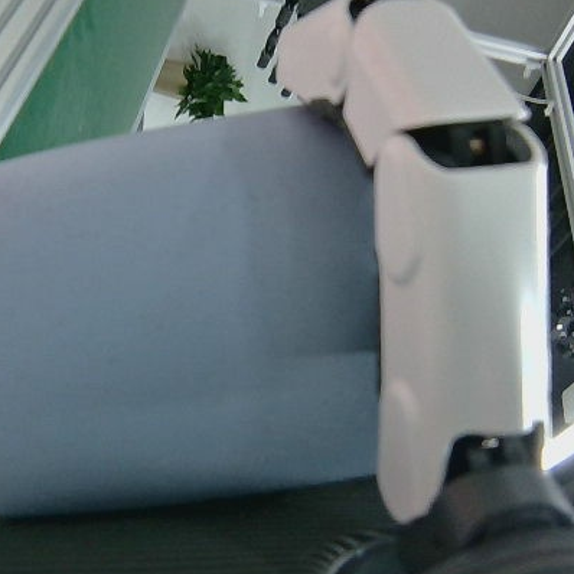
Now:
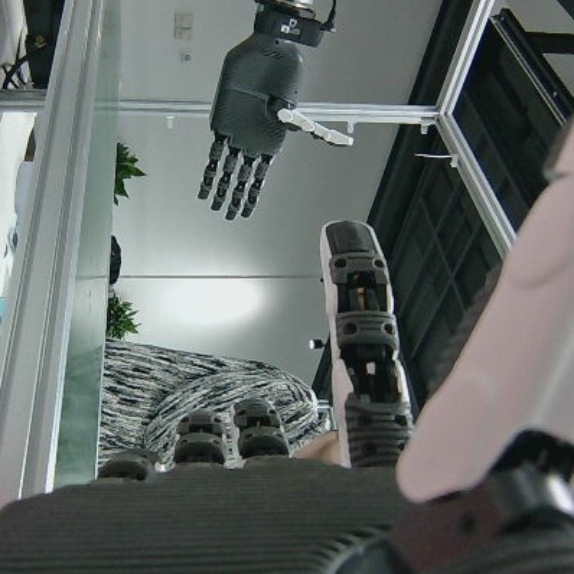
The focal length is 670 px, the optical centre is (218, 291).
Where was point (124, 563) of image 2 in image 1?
on the gripper
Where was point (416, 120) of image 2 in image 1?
[521, 60]
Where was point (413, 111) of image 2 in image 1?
[519, 49]
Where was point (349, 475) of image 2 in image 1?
on the gripper
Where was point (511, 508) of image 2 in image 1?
on the gripper
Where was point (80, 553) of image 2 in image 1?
on the gripper
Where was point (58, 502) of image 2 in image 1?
on the gripper
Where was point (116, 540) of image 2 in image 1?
on the gripper
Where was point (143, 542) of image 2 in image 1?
on the gripper
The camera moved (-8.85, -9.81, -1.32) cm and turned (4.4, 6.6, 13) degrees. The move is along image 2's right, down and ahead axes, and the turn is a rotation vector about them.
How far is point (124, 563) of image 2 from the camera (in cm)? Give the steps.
In image 1: it moves with the camera, so can't triangulate
Depth ~ 10.1 cm
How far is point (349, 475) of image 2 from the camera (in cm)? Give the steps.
In image 1: it moves with the camera, so can't triangulate
Depth ~ 12.8 cm
